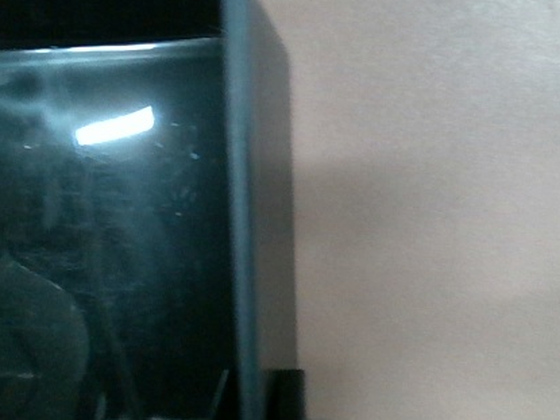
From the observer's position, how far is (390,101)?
18.3 centimetres

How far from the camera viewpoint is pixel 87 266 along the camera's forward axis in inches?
8.33

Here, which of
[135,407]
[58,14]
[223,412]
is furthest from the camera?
[135,407]

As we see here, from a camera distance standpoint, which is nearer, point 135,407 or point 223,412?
point 223,412

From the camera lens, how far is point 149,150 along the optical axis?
200 millimetres

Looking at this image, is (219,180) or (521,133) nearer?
(521,133)

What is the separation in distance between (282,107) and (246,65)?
0.219ft

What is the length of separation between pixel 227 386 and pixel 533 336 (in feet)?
0.378

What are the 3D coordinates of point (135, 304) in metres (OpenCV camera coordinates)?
(-0.058, 0.038, 0.212)

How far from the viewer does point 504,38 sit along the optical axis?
17.2 centimetres

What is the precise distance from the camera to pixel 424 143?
0.183 m

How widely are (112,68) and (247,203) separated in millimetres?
124

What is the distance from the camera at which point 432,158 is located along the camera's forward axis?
0.184 m

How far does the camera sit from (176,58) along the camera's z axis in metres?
0.193

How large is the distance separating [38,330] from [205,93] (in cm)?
12.1

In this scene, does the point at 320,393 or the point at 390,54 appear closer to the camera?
the point at 390,54

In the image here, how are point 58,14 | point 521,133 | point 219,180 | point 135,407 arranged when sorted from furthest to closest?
point 135,407, point 219,180, point 521,133, point 58,14

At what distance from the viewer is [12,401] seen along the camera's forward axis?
0.227 m

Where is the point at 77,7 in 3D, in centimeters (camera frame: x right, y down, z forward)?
(-5.7, -5.7, 14.9)

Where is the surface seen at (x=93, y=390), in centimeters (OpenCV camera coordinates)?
(-7.8, 7.6, 22.1)

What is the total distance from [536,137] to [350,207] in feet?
0.225

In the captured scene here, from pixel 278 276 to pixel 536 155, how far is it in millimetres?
103

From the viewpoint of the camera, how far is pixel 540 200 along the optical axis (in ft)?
0.588
